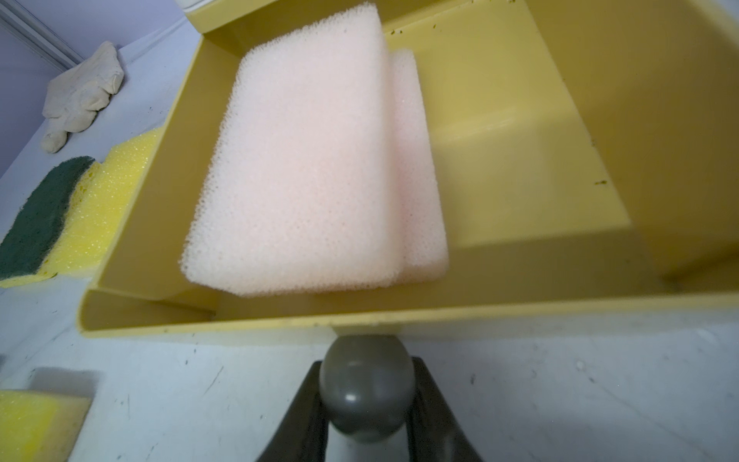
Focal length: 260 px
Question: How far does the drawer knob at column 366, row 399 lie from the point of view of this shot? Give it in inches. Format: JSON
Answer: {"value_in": 2.7}

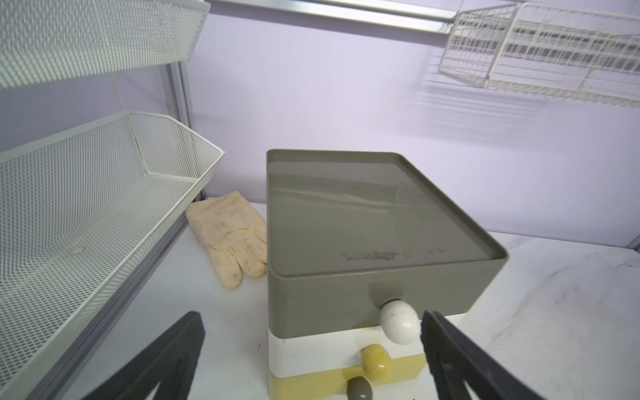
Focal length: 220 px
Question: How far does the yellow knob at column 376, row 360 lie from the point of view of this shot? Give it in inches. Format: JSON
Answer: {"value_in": 8.1}

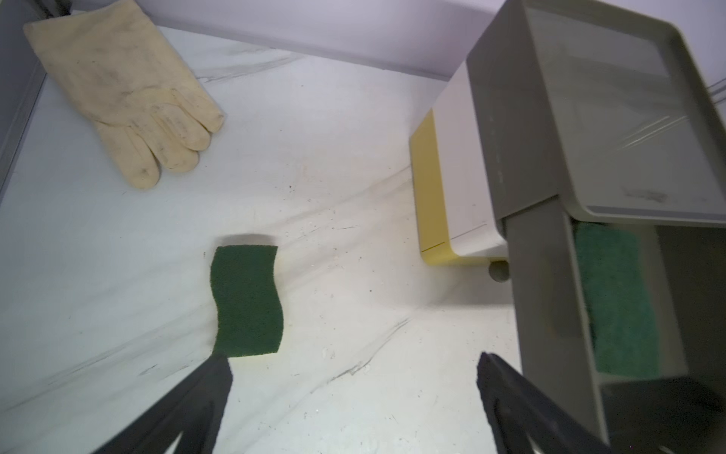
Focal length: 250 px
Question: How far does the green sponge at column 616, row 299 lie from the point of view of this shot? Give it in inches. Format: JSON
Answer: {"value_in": 8.1}

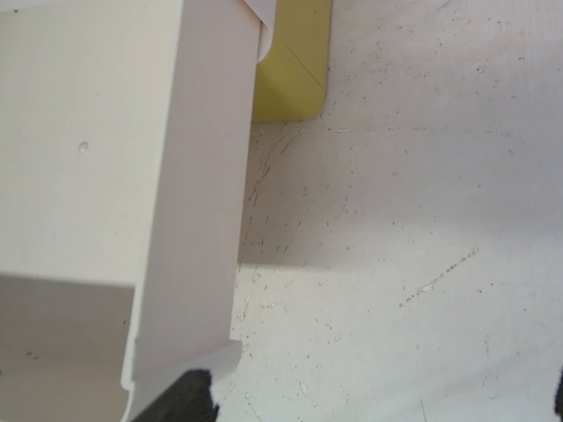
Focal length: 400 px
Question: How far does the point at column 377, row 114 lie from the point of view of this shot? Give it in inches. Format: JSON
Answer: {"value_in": 9.8}

